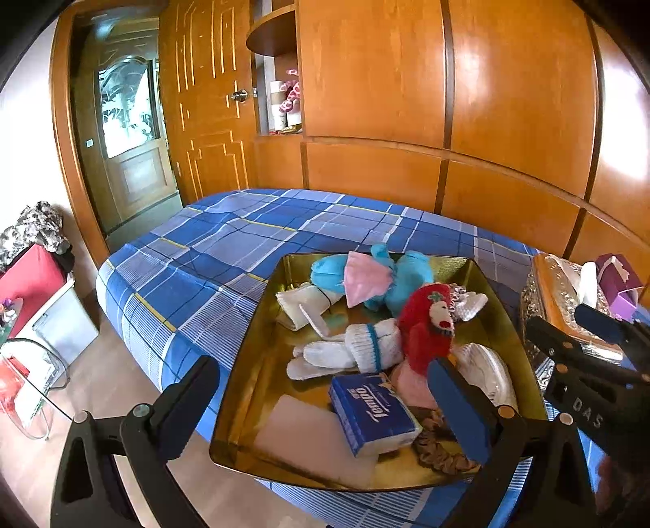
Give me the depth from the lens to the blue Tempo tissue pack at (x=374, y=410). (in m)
0.169 m.

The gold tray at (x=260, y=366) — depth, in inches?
10.2 in.

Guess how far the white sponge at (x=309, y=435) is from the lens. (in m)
0.174 m.

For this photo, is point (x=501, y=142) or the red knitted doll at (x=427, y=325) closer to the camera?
The red knitted doll at (x=427, y=325).

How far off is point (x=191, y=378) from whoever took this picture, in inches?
3.3 in.

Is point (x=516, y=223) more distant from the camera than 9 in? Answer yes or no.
Yes.

